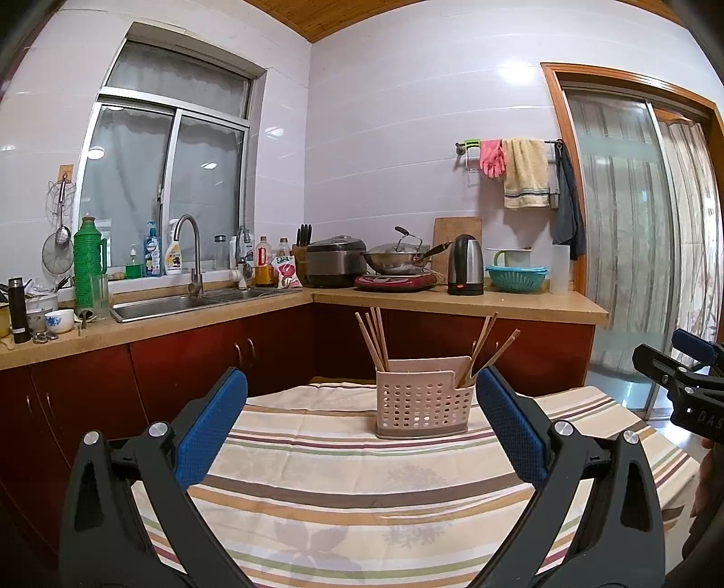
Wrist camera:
Operator: Could you estimate how far the red-cabinet counter seen at [453, 301] is from the camera in cm? Roughly is fine.
Robot: approximately 91 centimeters
Operator: Could you estimate how far the striped tablecloth seen at [344, 489] is from the camera in cm? Roughly is fine.
Robot: approximately 35 centimeters
Operator: Could you estimate how far the point at [166, 391] is from the camera in cm? Roughly is fine.
Robot: approximately 64 centimeters
Operator: Could you estimate how far the point at [323, 172] is from the camera in cm? Roughly is fine.
Robot: approximately 183 centimeters
Operator: Could you estimate how far the point at [384, 97] is from the camera in cm? Roughly is fine.
Robot: approximately 151 centimeters
Operator: Could you estimate how far the pink perforated utensil holder seen at [423, 405] is from the camera in cm? Roughly is fine.
Robot: approximately 47 centimeters
Operator: How far from the camera would you say the point at [585, 163] is in cm? Roughly is fine.
Robot: approximately 111 centimeters
Operator: What's the distance to the point at [584, 304] from the camera position in cm? Roughly is fine.
Robot: approximately 74 centimeters
